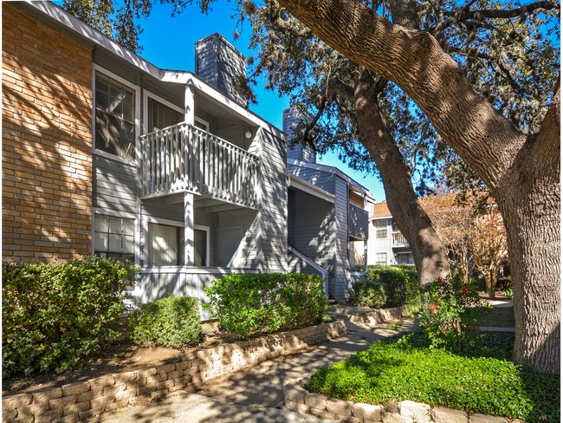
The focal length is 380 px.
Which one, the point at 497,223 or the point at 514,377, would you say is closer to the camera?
the point at 514,377

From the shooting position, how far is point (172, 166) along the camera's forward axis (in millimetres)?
8211

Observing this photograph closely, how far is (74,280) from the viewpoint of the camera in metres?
4.98

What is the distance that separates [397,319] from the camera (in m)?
12.9

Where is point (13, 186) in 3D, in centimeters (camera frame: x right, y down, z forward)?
(-435, -40, 614)

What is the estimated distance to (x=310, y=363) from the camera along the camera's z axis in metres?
6.71

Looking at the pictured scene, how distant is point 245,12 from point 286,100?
5.73 m

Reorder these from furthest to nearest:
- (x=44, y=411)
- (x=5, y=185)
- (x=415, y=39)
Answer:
(x=5, y=185)
(x=415, y=39)
(x=44, y=411)

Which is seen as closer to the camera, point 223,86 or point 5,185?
point 5,185

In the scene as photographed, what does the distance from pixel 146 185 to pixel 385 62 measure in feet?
19.5

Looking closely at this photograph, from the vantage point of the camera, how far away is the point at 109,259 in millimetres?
6000

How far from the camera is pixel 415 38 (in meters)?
4.85

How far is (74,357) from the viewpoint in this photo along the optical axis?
4883 mm

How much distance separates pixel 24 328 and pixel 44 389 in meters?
0.84

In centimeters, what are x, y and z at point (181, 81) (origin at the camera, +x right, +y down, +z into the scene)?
(-225, -291, 851)

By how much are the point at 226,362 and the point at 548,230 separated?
16.2 feet

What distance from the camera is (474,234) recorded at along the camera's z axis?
18.1 metres

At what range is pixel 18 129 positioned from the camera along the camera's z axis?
20.6ft

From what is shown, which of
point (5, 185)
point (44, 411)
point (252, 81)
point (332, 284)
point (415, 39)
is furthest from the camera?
point (332, 284)

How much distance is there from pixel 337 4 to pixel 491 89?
27.9 feet

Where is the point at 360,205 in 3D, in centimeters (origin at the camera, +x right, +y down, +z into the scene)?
(440, -31, 2102)

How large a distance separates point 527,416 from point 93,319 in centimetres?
517

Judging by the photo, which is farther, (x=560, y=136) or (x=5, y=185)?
(x=5, y=185)
